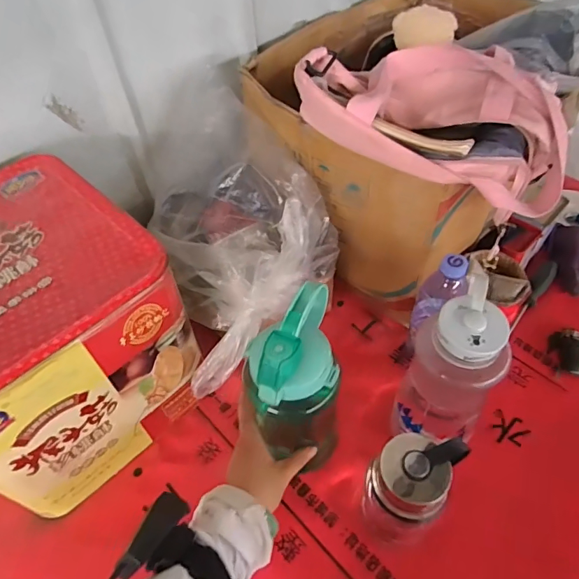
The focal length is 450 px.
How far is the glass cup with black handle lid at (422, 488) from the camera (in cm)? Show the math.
Edge pixels: (430, 436), (382, 539)
Physical size ≈ 12.1 cm
Size in pixels = √((430 - 382)² + (539 - 436)²) = 114 px
Depth = focal length × physical size / size in pixels = 450 × 12.1 / 114 = 47.8 cm
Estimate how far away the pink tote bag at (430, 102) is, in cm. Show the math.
Edge pixels: (300, 59), (566, 164)
Physical size ≈ 33.1 cm
Size in pixels = √((566 - 300)² + (164 - 59)²) = 286 px
Depth = focal length × physical size / size in pixels = 450 × 33.1 / 286 = 52.1 cm
